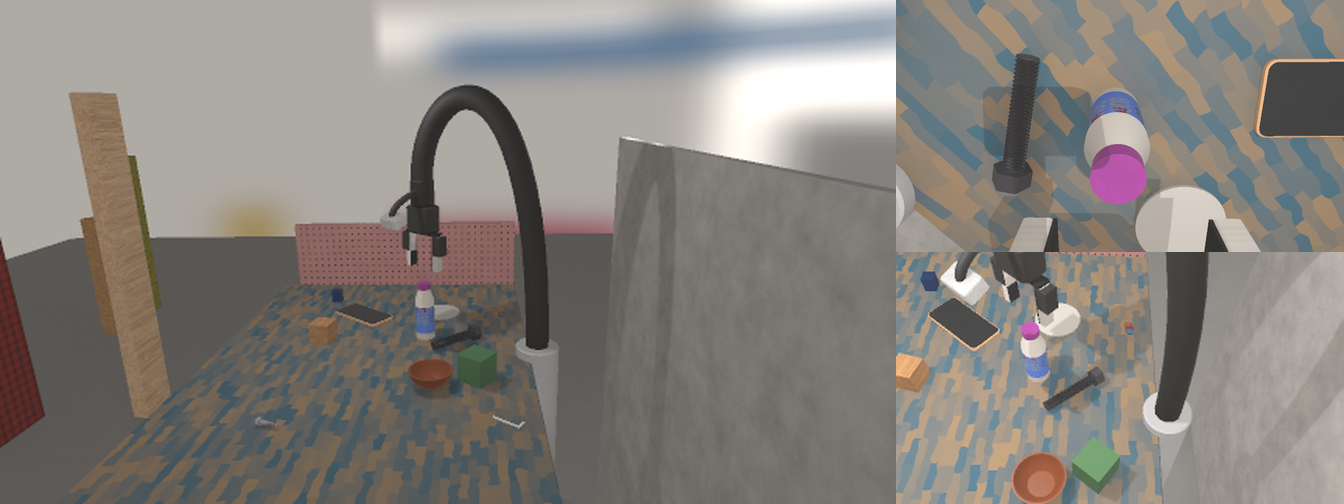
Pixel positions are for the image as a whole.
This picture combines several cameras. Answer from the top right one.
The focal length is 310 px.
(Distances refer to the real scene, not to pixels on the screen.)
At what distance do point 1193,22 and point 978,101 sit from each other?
0.661ft

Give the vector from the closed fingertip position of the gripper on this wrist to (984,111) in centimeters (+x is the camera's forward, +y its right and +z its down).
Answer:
(14.6, -13.0, -6.2)

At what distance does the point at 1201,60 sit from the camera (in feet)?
0.886

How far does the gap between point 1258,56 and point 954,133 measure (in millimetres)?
285

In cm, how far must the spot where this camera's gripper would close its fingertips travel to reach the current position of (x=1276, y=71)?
20.9

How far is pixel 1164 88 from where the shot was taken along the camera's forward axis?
277 mm

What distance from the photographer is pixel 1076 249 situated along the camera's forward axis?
1.099 ft

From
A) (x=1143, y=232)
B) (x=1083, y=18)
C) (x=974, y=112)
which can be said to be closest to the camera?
(x=1083, y=18)

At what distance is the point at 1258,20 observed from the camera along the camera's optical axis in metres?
0.260

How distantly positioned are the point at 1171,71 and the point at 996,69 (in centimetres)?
15.4

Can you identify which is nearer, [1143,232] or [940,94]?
[940,94]

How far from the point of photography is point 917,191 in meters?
0.306

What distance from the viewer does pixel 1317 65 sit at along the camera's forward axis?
26.5 centimetres

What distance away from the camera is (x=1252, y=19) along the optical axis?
26.0 centimetres

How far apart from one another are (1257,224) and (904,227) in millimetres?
633

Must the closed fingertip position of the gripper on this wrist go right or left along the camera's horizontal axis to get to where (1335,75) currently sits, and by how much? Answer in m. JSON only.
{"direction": "right", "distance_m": 0.183}

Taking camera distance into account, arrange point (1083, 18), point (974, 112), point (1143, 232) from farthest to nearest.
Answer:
point (1143, 232) → point (974, 112) → point (1083, 18)

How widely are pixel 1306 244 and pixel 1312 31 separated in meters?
0.230

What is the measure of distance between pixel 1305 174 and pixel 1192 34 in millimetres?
186

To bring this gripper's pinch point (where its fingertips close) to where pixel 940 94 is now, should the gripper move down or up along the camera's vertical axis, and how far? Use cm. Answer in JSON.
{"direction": "up", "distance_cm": 7.7}

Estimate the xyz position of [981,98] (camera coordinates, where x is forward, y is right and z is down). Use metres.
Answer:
(0.276, -0.125, -0.025)

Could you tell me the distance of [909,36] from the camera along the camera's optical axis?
25.7 cm

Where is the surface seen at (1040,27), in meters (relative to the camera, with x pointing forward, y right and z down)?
(0.257, -0.067, -0.083)

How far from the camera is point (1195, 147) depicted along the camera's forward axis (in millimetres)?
298

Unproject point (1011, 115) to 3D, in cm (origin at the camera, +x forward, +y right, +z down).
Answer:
(26.1, -9.2, -0.9)

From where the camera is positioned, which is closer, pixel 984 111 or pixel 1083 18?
pixel 1083 18
